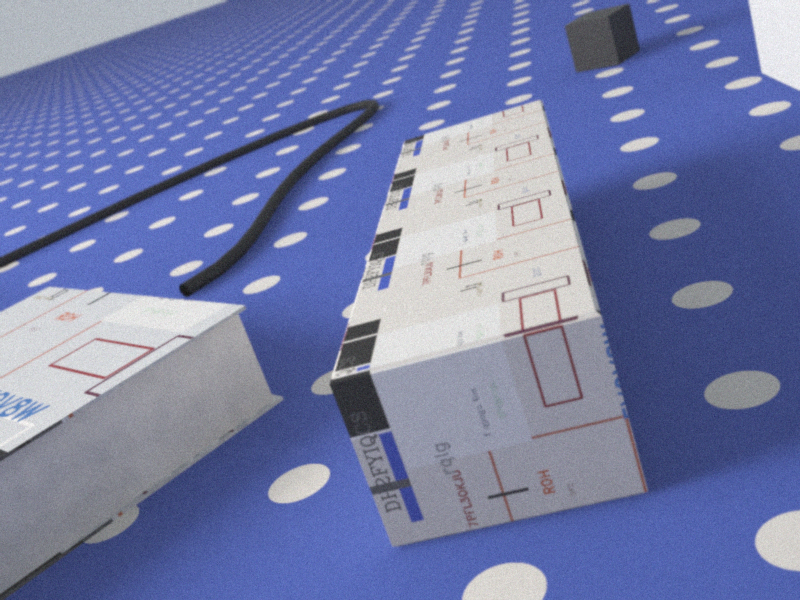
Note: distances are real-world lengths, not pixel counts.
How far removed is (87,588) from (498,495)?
9.5 centimetres

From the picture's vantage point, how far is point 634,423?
204mm

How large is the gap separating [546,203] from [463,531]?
0.082 metres

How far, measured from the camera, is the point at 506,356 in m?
0.171

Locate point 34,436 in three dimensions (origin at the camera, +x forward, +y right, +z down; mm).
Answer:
(222, -83, 31)

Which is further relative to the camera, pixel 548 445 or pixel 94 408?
pixel 94 408

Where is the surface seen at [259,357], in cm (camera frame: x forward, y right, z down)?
(30.5, -4.4, 1.8)

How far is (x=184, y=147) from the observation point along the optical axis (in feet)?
2.491

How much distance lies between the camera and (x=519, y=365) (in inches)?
6.77

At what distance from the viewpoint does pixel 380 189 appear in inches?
17.64

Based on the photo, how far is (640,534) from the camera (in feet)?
0.560

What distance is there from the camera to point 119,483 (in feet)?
0.783

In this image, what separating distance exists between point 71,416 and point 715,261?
6.71 inches

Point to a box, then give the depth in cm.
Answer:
[481, 342], 17.1 cm

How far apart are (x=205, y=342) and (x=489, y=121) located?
13.0 centimetres

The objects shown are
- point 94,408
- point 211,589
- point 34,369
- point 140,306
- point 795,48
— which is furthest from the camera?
point 795,48

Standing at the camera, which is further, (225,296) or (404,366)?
(225,296)

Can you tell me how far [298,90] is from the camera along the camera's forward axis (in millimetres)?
854
